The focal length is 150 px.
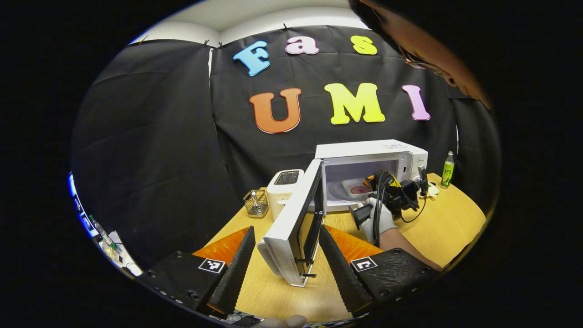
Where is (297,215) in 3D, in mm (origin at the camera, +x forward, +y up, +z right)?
(189, -77, 9)

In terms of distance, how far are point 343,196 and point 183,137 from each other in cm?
89.4

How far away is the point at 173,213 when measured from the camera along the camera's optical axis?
0.591m

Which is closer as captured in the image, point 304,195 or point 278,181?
point 304,195

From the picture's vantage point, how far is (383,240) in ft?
0.661

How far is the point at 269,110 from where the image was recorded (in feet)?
2.681

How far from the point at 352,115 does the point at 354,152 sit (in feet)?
1.529

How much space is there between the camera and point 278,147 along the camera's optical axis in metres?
0.861

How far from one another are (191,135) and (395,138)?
1.264 m

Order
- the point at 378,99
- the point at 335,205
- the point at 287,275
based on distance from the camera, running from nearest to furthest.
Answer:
the point at 287,275, the point at 335,205, the point at 378,99

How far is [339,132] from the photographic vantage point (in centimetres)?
82.0

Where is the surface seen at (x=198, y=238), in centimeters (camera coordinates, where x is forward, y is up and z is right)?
(69.3, -52.4, -59.3)

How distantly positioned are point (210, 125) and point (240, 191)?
552 millimetres

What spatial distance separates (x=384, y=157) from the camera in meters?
0.417

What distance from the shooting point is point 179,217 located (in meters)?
0.617

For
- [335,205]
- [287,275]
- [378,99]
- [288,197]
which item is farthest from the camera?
[378,99]

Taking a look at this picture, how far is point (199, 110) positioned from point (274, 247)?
3.063ft

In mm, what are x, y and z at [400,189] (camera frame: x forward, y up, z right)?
(266, -62, 256)

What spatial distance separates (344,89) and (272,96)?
448mm

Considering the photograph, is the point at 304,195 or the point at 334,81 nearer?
the point at 304,195

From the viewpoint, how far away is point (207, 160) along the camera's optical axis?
0.787 meters

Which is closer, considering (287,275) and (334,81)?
(287,275)

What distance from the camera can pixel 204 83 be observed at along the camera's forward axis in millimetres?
701
